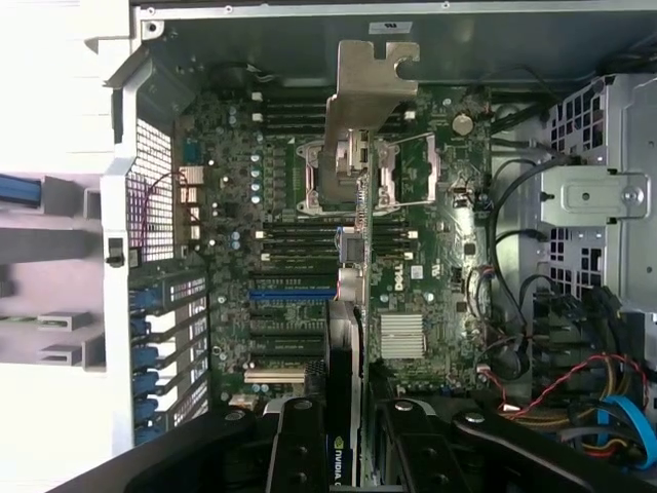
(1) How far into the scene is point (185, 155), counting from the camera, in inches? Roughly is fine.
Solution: 16 inches.
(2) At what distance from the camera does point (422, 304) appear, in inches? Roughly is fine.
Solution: 16 inches.
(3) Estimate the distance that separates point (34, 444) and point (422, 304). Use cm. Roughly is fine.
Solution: 45 centimetres.
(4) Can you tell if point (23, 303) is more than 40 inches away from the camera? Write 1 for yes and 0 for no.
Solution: 0
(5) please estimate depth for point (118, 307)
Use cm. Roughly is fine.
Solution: 26 centimetres.
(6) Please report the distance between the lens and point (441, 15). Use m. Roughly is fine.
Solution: 0.26 metres.
